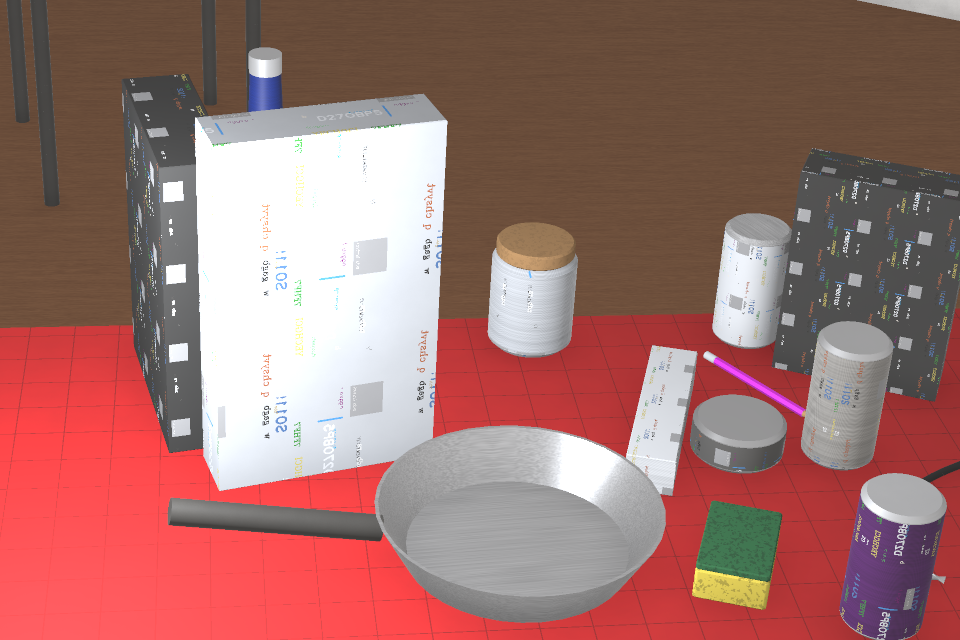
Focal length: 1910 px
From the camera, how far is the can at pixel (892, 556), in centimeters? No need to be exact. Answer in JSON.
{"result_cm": 147}
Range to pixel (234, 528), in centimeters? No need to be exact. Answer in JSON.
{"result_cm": 151}
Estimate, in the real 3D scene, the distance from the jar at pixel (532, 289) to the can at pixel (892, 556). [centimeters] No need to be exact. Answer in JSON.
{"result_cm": 49}
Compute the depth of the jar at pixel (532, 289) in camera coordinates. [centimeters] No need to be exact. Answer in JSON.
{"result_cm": 182}
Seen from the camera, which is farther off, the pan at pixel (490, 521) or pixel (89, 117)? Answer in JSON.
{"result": "pixel (89, 117)"}
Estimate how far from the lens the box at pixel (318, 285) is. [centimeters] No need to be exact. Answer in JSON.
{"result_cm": 158}
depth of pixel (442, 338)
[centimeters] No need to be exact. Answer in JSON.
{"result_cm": 188}
